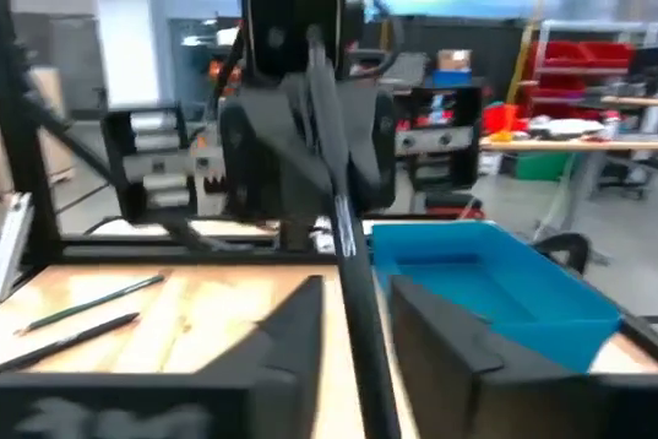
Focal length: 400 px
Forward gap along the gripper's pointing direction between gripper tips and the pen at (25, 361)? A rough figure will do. The remaining forward travel before the fingers are even with the pen at (25, 361) is 20 centimetres.
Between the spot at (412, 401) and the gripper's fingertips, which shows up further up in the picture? In the picture, the gripper's fingertips appear further up.
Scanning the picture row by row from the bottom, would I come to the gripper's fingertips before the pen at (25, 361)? No.
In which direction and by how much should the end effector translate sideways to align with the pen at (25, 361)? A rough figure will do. The lateral move that lines the hand up with the pen at (25, 361) is 29 centimetres to the left.
